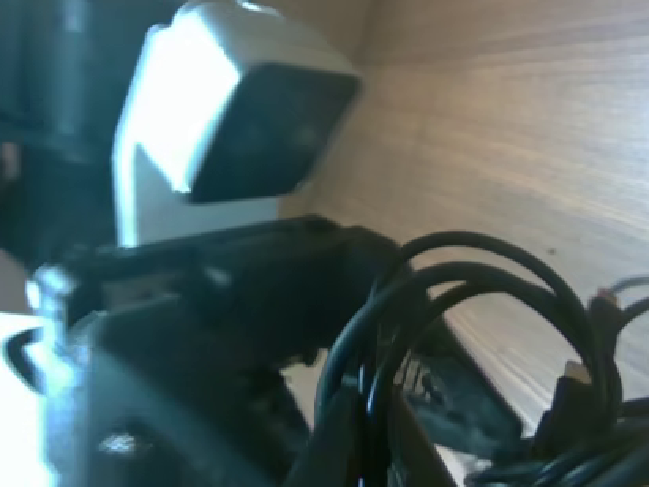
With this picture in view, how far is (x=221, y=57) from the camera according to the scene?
113mm

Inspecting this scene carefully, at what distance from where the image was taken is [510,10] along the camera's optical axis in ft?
1.592

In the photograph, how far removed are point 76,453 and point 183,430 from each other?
0.100 feet

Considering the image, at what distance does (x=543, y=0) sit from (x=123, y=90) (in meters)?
0.417

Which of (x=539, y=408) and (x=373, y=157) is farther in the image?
(x=373, y=157)

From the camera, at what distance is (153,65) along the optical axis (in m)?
0.131

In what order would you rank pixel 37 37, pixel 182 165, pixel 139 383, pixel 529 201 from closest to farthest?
pixel 139 383 < pixel 182 165 < pixel 37 37 < pixel 529 201

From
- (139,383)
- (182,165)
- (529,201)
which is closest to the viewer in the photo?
(139,383)

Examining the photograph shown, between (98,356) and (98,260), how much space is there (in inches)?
1.40

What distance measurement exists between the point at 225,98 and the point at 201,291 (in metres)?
0.050

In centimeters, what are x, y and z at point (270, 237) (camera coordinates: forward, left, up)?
(16.0, 1.6, 0.2)

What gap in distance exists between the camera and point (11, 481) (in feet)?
7.834

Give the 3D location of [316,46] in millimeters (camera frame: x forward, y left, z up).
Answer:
(128, 2, 50)

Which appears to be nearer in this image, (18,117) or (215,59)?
(215,59)

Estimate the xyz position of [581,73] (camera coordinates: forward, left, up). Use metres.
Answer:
(0.394, -0.210, 0.138)

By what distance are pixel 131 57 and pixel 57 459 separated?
12.5 cm

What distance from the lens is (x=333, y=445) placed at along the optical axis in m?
0.071

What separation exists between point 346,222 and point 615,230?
43.2 cm

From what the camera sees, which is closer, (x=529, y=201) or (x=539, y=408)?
(x=539, y=408)

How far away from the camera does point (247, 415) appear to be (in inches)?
4.13

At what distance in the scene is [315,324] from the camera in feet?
0.557

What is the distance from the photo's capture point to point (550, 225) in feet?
1.317

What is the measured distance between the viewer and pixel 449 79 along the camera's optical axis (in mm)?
563
